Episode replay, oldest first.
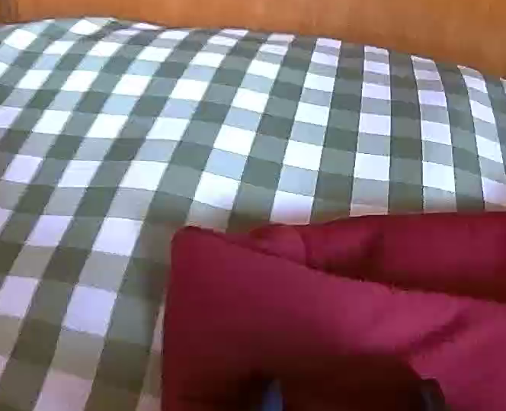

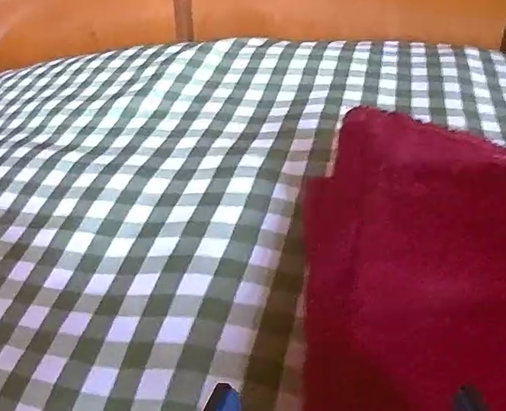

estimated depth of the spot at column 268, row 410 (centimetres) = 16.8
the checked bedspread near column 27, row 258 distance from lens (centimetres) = 25.5
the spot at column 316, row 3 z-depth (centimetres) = 44.9
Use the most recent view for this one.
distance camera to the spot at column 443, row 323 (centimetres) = 16.6
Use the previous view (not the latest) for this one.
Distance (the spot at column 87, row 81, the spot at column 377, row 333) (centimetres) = 18.0
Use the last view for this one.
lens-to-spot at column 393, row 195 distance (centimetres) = 22.4
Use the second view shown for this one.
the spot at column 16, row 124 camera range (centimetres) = 39.8
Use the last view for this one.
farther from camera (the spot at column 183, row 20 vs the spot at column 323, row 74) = spot at column 183, row 20
